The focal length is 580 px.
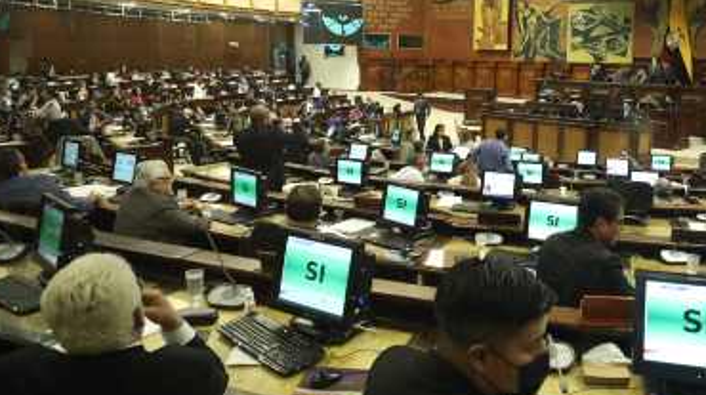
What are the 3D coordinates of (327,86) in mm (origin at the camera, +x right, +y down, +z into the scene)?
(-870, -4049, 21327)

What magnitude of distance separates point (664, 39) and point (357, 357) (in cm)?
1468

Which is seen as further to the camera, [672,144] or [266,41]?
[266,41]

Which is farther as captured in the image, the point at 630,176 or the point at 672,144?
the point at 672,144

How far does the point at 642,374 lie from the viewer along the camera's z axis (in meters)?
2.10

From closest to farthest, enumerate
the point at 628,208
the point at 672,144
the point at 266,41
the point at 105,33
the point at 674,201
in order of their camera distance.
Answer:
1. the point at 628,208
2. the point at 674,201
3. the point at 672,144
4. the point at 105,33
5. the point at 266,41

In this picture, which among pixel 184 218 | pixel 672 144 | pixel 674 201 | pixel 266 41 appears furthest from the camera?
pixel 266 41

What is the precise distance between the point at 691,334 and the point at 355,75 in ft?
63.2

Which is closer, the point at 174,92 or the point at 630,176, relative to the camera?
the point at 630,176

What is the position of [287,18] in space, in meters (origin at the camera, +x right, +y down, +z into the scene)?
(-2.19, -6.15, 20.03)

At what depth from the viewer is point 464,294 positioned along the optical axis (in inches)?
54.2

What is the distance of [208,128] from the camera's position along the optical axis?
12.0m

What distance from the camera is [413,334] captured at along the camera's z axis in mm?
2744

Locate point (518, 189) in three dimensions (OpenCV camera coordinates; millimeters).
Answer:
(1534, -66, 5248)

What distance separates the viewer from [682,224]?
4725 millimetres

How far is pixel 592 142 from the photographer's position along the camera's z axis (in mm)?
10544

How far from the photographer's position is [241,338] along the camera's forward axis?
8.97 ft

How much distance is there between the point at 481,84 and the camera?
19015 mm

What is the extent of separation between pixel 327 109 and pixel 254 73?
8072 millimetres

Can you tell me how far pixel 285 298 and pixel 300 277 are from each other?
13cm

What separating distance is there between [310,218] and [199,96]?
12964mm

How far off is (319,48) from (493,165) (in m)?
15.9

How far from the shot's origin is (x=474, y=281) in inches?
54.0
